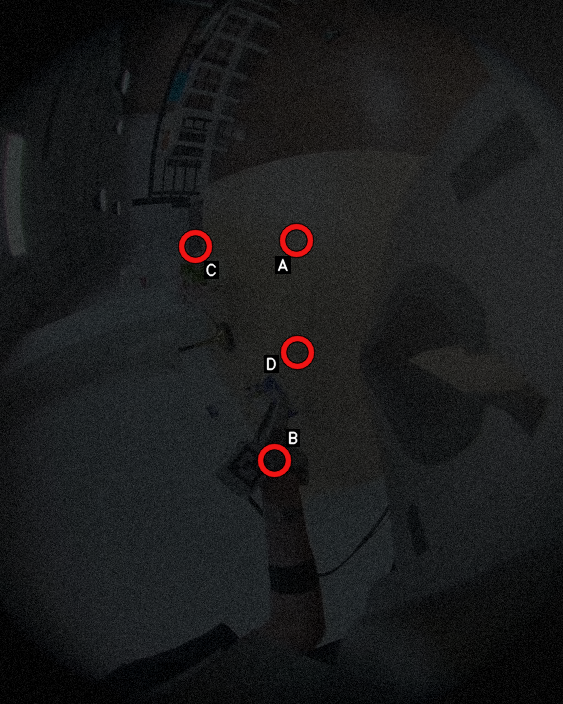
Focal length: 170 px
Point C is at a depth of 3100 millimeters.
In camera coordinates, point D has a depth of 368 millimeters.
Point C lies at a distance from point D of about 4155 millimeters.
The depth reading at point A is 270 millimeters.
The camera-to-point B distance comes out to 250 millimeters.
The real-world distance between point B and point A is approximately 391 millimeters.
